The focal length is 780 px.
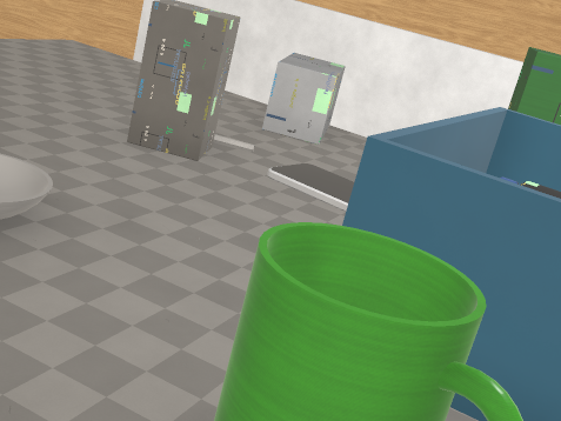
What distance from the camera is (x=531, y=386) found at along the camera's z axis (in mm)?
382

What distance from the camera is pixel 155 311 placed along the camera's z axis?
1.392ft

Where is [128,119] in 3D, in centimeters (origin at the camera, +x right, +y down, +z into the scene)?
(-15.9, -9.6, 81.3)

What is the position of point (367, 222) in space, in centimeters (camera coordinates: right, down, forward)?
(4.6, 0.6, 40.9)

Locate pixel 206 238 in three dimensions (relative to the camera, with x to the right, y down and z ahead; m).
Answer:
(-0.052, 0.019, 0.546)

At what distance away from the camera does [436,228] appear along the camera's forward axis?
0.39 metres

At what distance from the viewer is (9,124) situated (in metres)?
0.69

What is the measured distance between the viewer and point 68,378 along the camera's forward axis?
34.4cm

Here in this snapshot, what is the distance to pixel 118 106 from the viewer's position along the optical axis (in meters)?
0.86

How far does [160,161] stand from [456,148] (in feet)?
0.90

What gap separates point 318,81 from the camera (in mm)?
895

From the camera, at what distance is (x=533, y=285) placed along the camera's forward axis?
0.37 meters

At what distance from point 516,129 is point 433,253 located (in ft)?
0.97

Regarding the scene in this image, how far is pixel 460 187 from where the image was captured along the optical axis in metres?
0.38
